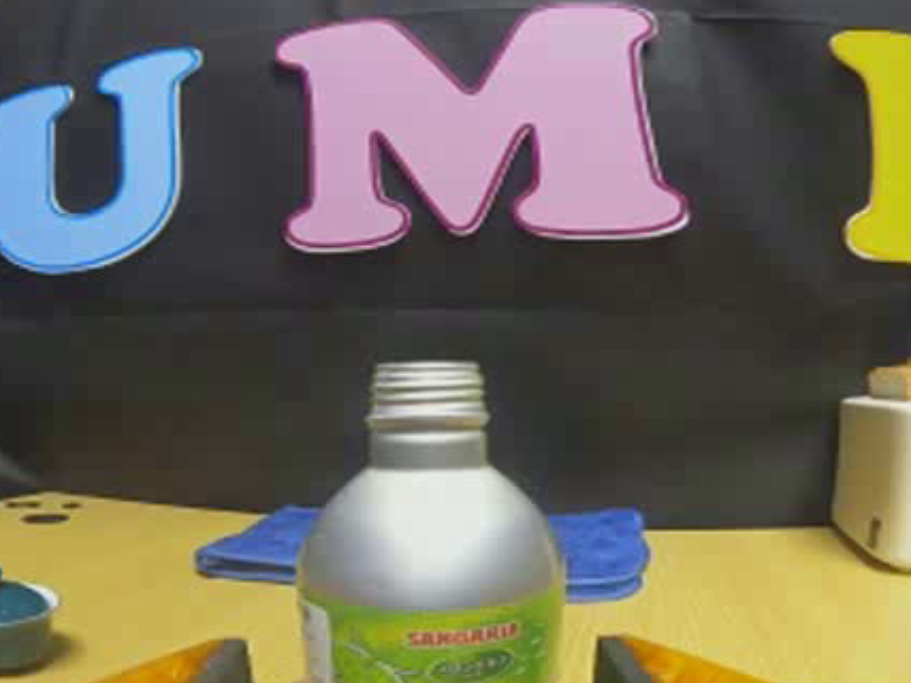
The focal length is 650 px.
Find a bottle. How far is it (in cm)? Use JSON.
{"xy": [425, 558], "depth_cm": 14.8}
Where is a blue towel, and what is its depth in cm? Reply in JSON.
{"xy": [596, 536], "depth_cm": 50.8}
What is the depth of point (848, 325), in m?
0.492
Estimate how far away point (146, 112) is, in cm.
54.7
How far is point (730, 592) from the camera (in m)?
0.402
